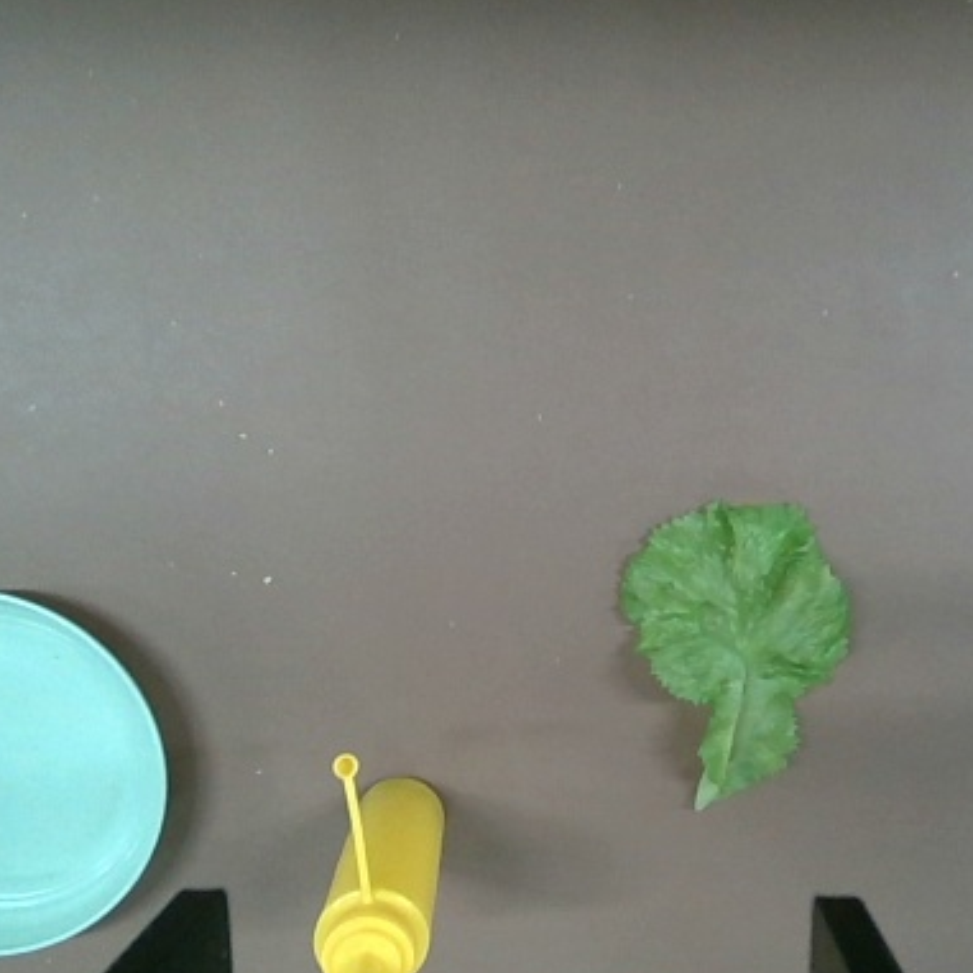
In a mirrored, selfie-style preview of this shot, which way from the yellow squeeze bottle at (371, 938) is the green lettuce leaf at (734, 598): right or left?
[A] left
[B] right
[A]
Shove the green lettuce leaf at (734, 598) away from the yellow squeeze bottle at (371, 938): does it go right or left in this picture?
[A] left
[B] right
[B]
